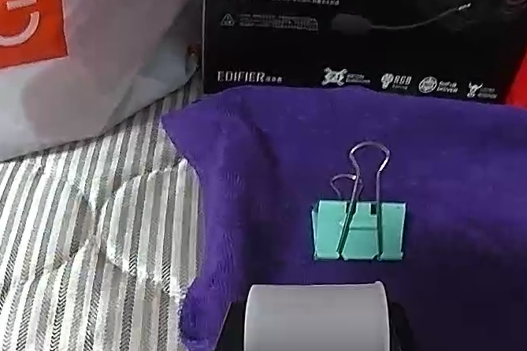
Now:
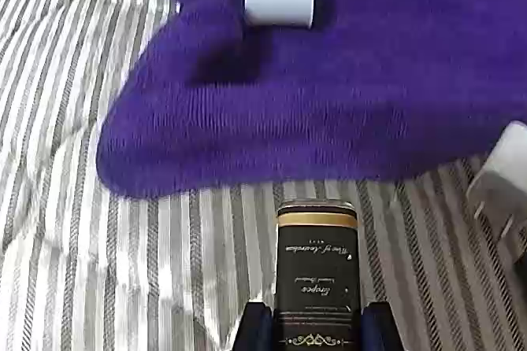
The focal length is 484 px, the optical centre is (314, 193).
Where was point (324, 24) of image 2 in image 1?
hidden
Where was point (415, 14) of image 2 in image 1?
[481, 320]
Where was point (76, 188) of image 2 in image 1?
out of view
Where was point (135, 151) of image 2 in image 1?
out of view
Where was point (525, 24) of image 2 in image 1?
out of view
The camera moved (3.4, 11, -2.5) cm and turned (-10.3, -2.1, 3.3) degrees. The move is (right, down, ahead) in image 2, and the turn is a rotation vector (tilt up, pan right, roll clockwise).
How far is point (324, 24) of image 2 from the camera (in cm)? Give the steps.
Match in image 1: hidden, so can't triangulate
Depth by eye: about 22.8 cm
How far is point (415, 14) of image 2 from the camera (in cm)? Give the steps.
Match in image 1: (481, 320)
Lens distortion: too large to triangulate
Depth by eye: about 23.9 cm
